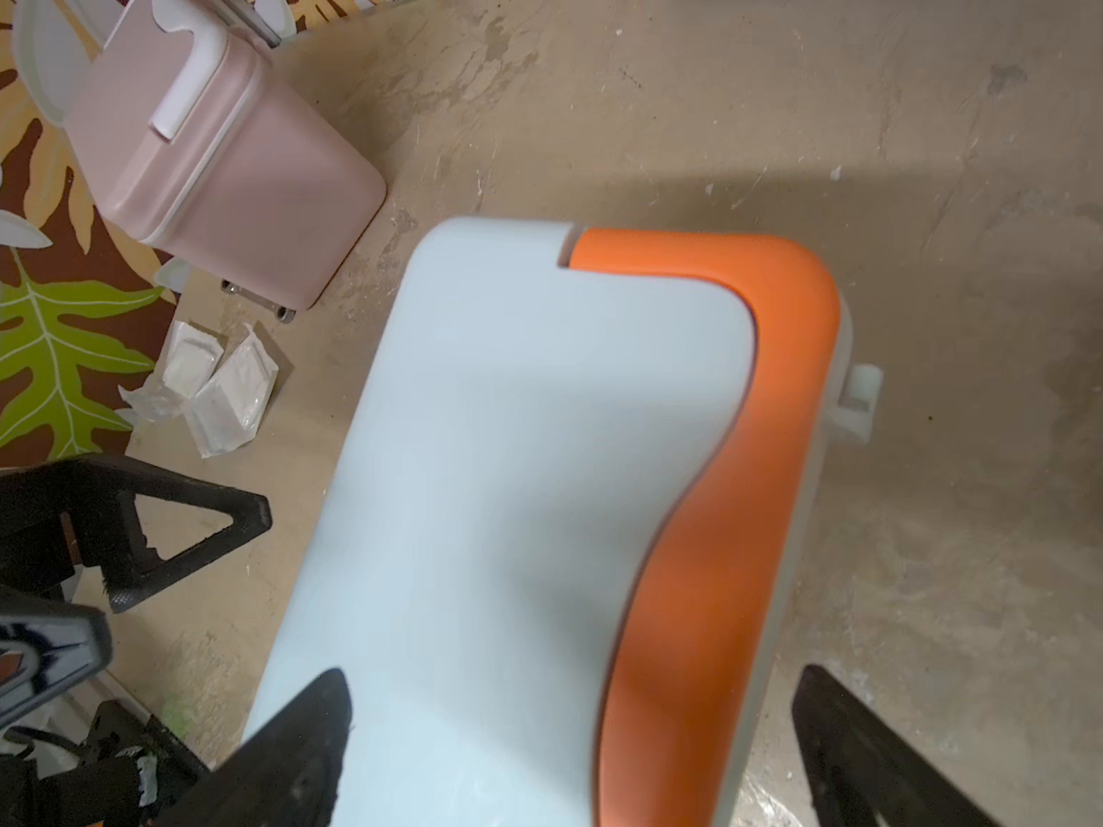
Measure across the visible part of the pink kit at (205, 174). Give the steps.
Real size ~ 14.6 cm
Endpoints: (156, 247), (275, 74)
Size in the image = sqrt((275 - 156)**2 + (247 - 74)**2) = 210 px
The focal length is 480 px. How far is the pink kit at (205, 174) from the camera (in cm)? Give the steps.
Distance = focal length * real size / size in the image = 480 * 14.6 / 210 = 33.4 cm
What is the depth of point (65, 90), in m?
0.52
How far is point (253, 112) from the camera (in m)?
0.34
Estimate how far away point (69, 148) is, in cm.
53.0
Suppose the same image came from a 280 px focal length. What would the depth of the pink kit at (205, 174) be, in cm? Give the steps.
Distance = focal length * real size / size in the image = 280 * 14.6 / 210 = 19.5 cm
